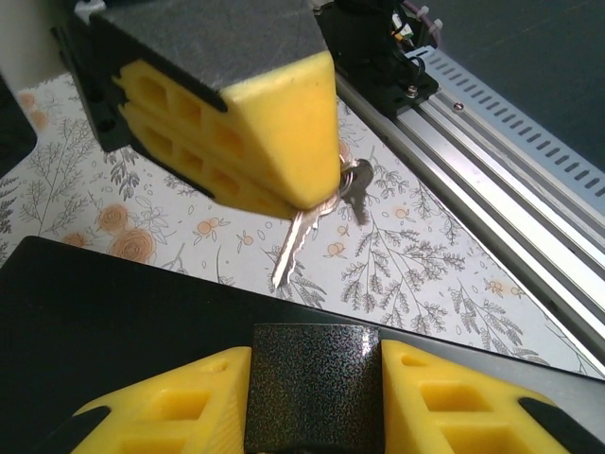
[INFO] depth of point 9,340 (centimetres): 10.6
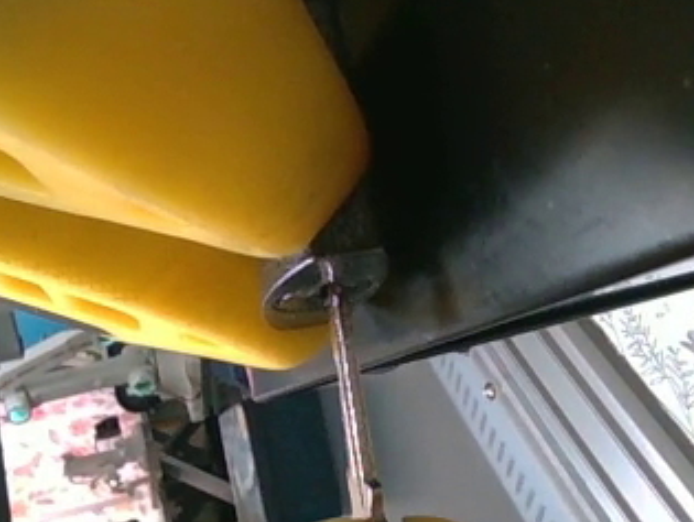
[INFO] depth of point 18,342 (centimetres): 105.9
